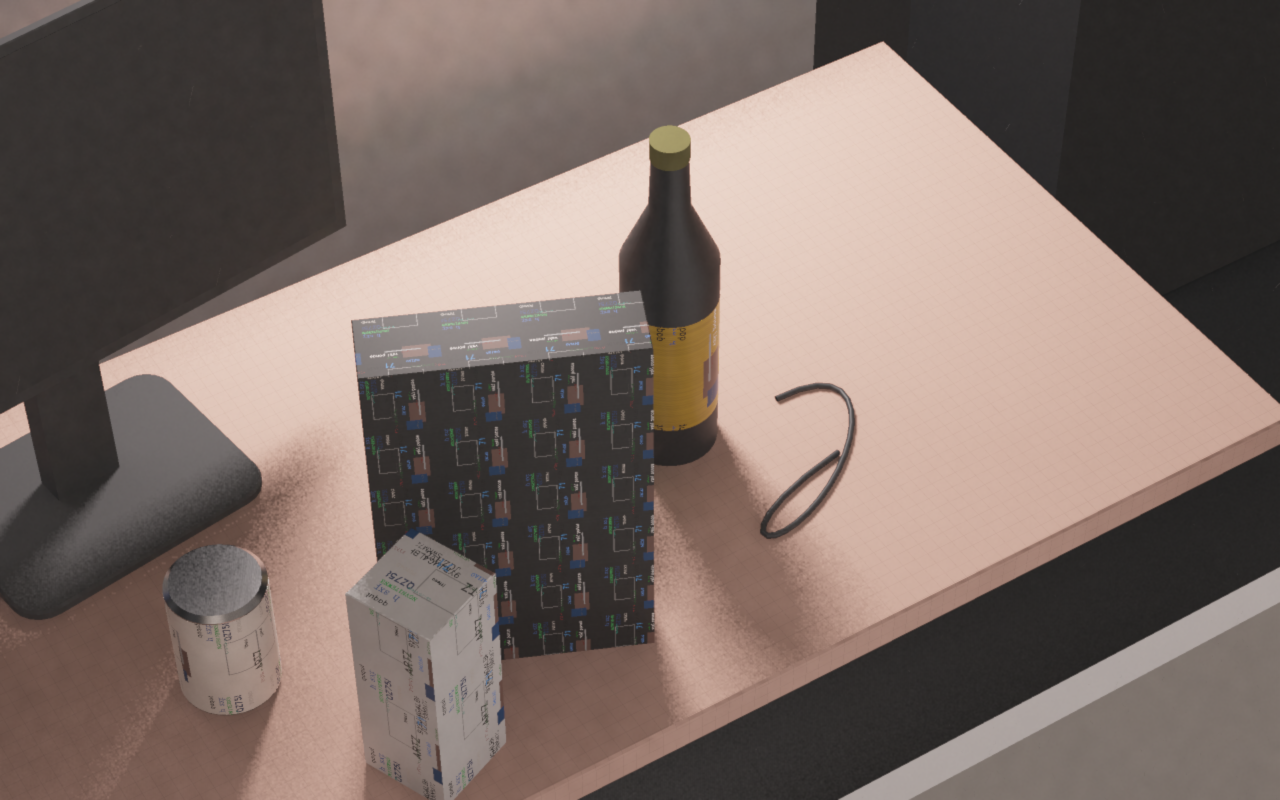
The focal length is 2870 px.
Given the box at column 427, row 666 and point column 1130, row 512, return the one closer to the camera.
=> the box at column 427, row 666
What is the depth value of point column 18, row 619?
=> approximately 2.13 metres
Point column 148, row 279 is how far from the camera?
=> approximately 2.11 metres
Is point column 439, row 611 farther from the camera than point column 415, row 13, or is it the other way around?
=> point column 415, row 13
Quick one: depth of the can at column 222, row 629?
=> approximately 1.99 metres
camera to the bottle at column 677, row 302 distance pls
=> approximately 2.11 metres
